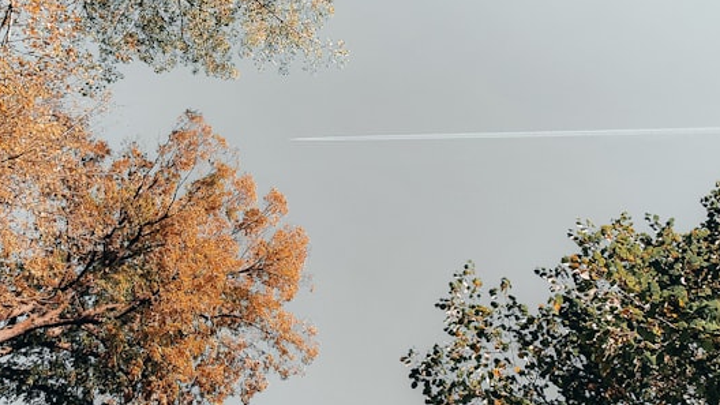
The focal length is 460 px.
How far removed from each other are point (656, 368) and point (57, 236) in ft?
43.3

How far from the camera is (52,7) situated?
689cm

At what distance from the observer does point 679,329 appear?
5.87 meters

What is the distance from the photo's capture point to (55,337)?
536 inches

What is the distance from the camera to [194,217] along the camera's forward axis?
1323 cm

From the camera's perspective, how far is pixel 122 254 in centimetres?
1323

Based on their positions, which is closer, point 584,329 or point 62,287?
point 584,329

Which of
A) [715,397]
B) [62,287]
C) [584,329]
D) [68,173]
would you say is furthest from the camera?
[62,287]

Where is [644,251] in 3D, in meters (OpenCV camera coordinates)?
(3.99, 0.60, 8.05)

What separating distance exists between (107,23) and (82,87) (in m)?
2.16

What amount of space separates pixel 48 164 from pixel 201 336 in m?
6.91

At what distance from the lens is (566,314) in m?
7.92

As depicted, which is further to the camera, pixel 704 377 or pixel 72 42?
pixel 72 42

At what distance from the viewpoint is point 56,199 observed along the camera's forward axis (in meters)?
10.7

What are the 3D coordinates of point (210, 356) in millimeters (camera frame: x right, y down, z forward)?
(-4818, 4560, 14127)

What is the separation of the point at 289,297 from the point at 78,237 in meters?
6.92

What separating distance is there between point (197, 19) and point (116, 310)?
8571 mm

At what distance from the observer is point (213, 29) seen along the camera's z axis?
10445mm

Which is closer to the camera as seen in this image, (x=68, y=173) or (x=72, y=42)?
(x=72, y=42)

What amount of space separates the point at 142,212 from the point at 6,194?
5972 mm

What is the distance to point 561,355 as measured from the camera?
8209mm

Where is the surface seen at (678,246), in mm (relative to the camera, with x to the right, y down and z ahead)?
(4724, 538, 8563)

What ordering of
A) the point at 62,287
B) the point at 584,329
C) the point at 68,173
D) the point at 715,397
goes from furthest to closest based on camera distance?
the point at 62,287 → the point at 68,173 → the point at 584,329 → the point at 715,397
